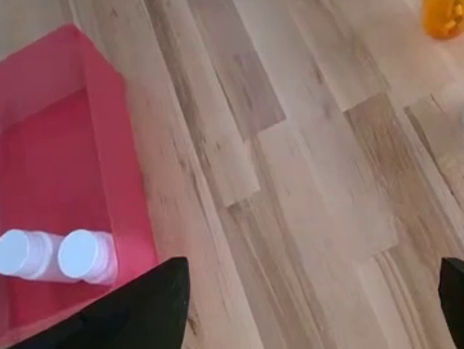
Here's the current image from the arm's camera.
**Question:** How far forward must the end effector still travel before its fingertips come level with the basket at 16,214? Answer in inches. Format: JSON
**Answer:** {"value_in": 11.7}

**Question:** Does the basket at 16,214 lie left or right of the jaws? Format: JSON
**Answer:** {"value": "left"}

